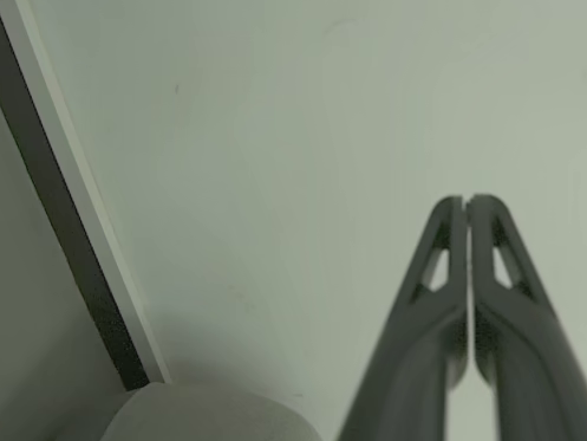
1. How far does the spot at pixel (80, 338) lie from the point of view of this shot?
roughly 87.3 centimetres
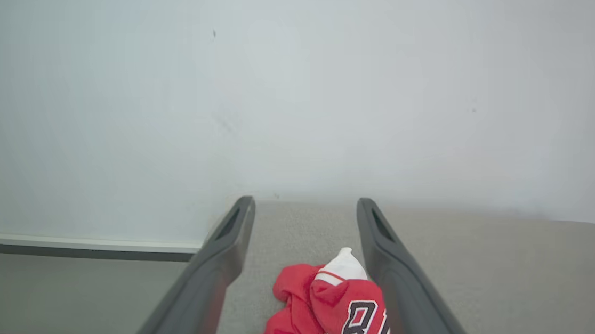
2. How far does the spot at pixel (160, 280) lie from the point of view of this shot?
roughly 67.7 centimetres
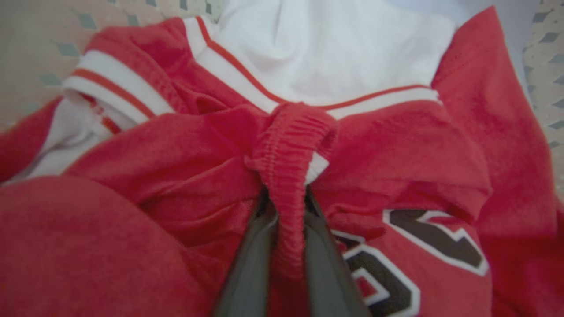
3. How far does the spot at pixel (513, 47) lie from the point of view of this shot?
roughly 22.6 centimetres
